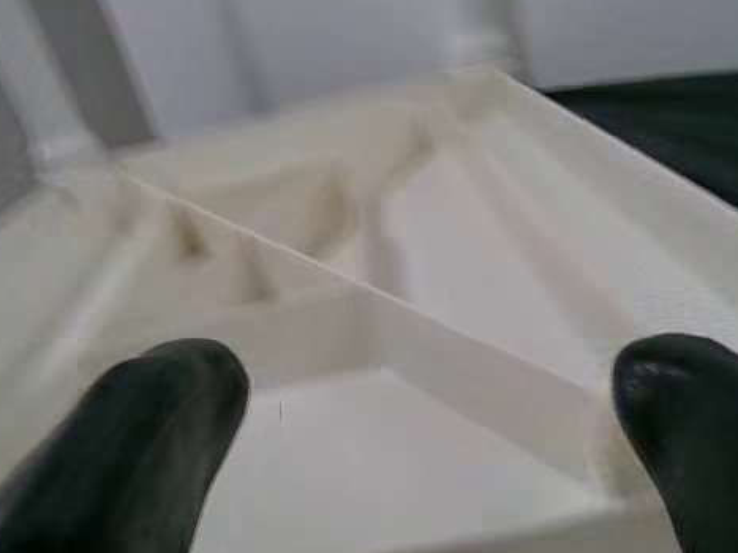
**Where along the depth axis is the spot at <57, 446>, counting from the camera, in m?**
The camera is 0.065 m from the spot at <57, 446>.

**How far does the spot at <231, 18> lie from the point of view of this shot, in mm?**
It's about 642 mm away.

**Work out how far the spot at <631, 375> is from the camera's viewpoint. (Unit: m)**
Looks like 0.092 m.

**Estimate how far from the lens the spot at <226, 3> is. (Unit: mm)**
Estimated at 638 mm.

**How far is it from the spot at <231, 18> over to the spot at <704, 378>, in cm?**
Just about 64.8 cm.

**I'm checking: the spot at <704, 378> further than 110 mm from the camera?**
no

